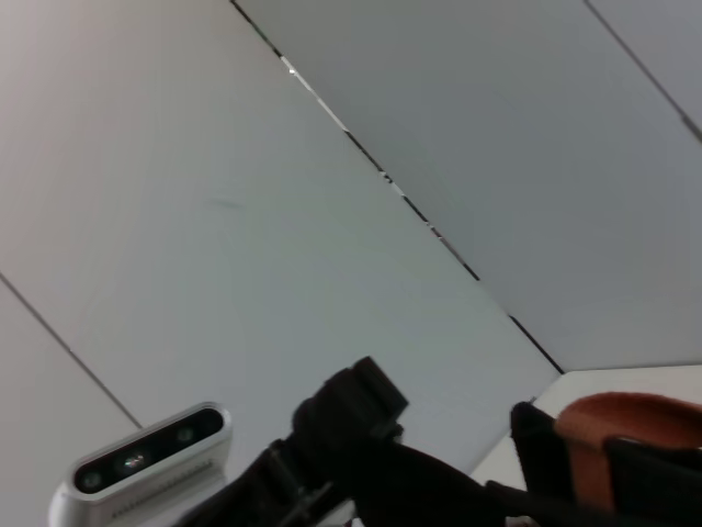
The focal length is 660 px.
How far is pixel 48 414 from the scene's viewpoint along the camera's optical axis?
2.325 ft

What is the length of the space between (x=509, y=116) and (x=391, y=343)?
0.33m

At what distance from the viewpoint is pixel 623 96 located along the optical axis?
471mm

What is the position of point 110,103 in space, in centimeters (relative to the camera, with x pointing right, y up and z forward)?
(-28.2, 18.4, 76.3)

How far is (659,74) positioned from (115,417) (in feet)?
2.01

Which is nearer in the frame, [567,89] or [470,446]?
[567,89]

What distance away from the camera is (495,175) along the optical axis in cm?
65.0

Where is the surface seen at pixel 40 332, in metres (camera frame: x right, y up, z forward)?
(-0.340, -0.072, 0.717)

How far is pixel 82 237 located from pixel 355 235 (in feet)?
1.01

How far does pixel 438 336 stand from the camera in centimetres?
81.6

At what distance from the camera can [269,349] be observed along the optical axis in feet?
2.51

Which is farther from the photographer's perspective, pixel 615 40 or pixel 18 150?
pixel 18 150

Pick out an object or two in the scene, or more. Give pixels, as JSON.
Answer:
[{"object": "orange handle", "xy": [590, 470]}]

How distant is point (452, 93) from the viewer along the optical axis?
2.008 feet

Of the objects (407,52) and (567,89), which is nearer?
(567,89)

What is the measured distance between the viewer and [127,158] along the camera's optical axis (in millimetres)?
759

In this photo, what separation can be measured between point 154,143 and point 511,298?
45.6 centimetres

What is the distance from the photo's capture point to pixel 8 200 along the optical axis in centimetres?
72.8
